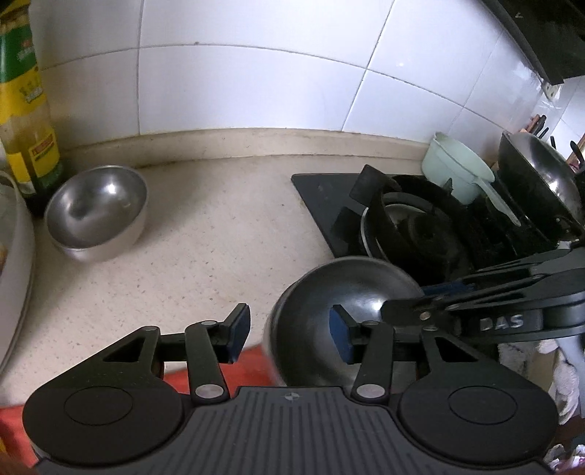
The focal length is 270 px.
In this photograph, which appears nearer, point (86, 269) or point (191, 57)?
point (86, 269)

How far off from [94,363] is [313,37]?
383 millimetres

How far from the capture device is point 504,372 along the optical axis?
0.054m

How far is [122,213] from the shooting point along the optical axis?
0.770ft

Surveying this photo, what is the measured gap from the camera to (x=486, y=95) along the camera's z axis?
46.0 cm

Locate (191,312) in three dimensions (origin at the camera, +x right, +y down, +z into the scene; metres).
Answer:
(-0.088, 0.059, 0.223)

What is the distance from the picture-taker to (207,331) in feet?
0.316

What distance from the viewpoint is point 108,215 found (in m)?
0.230

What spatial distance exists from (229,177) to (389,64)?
30.9cm

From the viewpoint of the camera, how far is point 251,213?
316mm

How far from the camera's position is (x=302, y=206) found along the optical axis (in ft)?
1.133

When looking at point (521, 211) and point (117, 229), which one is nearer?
point (117, 229)

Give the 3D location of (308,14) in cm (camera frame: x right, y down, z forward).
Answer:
(2.0, -28.6, 24.5)

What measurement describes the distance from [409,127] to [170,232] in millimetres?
474

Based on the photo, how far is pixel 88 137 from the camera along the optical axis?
0.256m

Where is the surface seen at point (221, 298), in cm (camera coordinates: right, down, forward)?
(-6.5, 4.8, 24.0)

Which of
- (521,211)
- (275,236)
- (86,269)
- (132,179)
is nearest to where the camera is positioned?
(86,269)

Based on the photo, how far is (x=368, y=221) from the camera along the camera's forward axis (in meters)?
0.336

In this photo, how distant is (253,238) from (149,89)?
224 mm

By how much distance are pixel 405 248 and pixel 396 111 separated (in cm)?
30.6

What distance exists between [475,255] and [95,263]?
18.57 inches

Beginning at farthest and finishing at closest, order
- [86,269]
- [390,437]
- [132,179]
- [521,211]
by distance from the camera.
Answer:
1. [521,211]
2. [132,179]
3. [86,269]
4. [390,437]

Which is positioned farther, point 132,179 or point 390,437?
point 132,179
